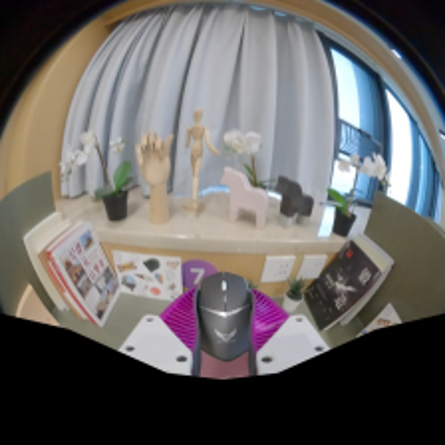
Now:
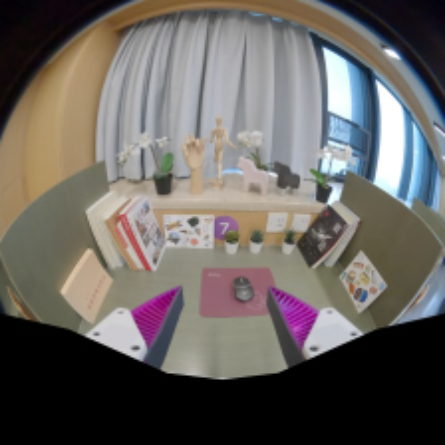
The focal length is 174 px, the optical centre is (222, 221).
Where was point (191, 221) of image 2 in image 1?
[149, 264]
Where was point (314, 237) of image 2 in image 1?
[330, 287]
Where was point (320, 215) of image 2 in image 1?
[340, 256]
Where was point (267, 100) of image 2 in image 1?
[267, 96]
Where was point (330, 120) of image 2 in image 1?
[342, 128]
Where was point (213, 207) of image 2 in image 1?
[179, 246]
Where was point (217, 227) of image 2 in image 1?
[186, 274]
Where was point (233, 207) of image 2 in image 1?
[210, 247]
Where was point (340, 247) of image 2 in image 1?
[364, 300]
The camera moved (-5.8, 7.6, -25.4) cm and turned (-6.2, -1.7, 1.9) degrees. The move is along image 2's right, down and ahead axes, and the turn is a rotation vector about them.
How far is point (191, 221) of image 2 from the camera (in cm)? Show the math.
Same point in image 1: (149, 264)
Lens distortion: too large to triangulate
Depth ≈ 71.1 cm
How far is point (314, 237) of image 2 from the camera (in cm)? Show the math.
Same point in image 1: (330, 287)
Lens distortion: too large to triangulate
Depth ≈ 69.0 cm
